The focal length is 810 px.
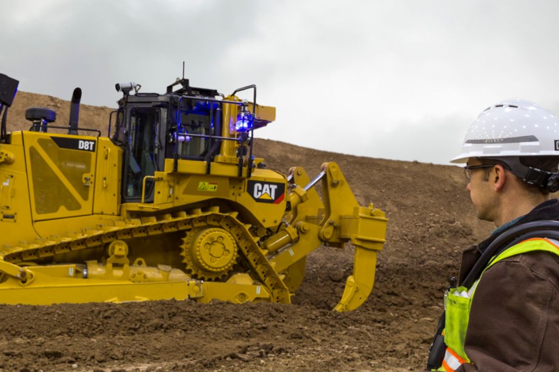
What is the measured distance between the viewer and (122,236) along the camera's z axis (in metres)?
11.0

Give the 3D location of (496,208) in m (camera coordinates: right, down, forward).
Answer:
(0.62, 0.07, 2.52)

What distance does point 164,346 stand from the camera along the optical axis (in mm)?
8810

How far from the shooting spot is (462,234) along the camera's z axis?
79.8 feet

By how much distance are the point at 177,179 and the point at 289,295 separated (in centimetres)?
256

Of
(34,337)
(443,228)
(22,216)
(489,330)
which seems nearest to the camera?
(489,330)

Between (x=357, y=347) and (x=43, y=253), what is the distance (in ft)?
13.7

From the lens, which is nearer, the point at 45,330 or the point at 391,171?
the point at 45,330

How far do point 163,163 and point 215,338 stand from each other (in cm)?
286

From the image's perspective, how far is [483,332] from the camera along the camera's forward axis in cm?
217

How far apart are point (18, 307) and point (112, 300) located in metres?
1.37

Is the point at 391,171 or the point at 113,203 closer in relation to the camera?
the point at 113,203

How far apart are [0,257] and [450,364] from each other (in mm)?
8462

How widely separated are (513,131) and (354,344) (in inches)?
305

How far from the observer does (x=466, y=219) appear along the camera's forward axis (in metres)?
25.6

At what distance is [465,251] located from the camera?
8.45 ft

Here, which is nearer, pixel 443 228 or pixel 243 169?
pixel 243 169

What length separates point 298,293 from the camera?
15236 millimetres

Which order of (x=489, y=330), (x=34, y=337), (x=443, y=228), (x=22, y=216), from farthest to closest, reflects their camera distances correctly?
1. (x=443, y=228)
2. (x=22, y=216)
3. (x=34, y=337)
4. (x=489, y=330)

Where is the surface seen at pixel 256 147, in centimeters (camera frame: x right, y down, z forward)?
(-84, -129, 2754)

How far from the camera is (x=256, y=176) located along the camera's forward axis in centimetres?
1217

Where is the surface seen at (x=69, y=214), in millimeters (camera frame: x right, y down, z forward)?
(-2880, 394, 10846)

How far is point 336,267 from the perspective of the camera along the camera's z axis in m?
20.6
